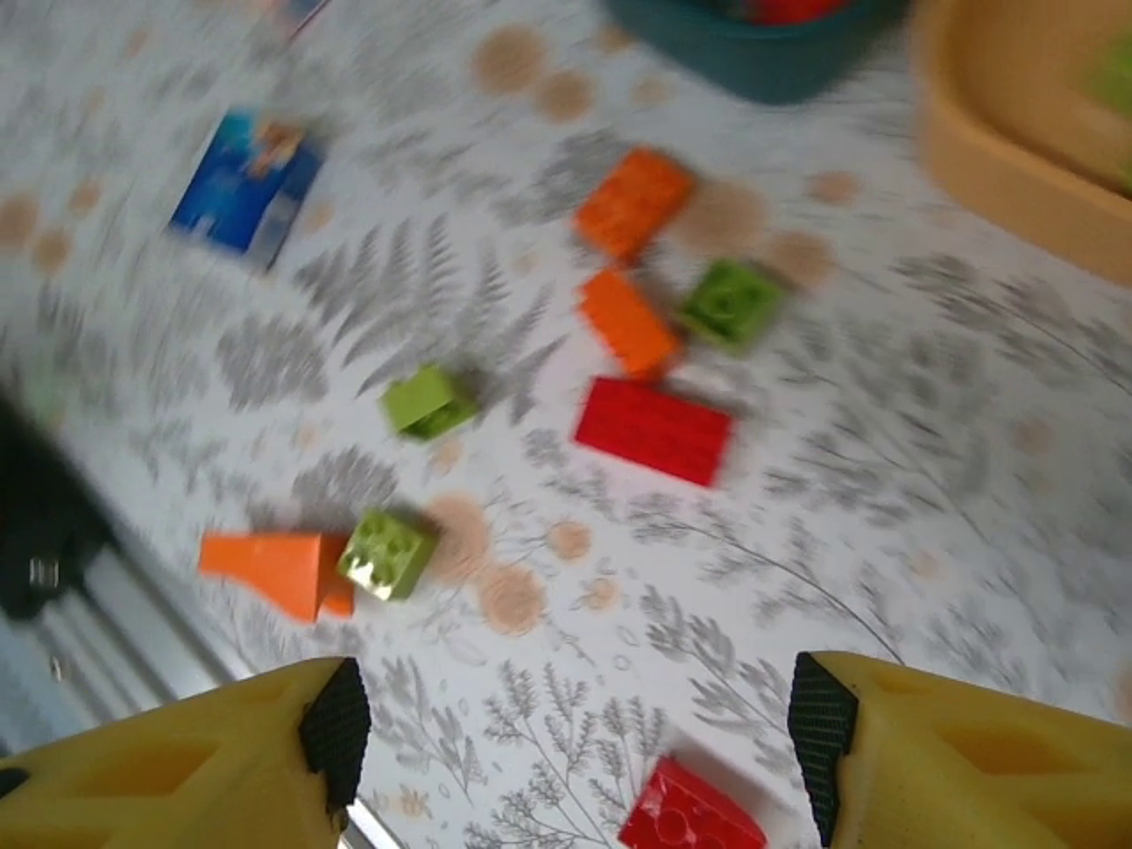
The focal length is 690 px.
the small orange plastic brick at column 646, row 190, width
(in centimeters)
about 3.3 centimeters

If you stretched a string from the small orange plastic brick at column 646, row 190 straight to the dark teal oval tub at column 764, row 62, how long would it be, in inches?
about 2.7 inches

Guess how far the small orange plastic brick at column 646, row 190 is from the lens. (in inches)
about 12.2 inches

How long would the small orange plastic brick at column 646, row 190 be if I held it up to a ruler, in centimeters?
about 5.1 centimeters

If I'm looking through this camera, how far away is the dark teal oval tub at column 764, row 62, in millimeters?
about 283 millimeters

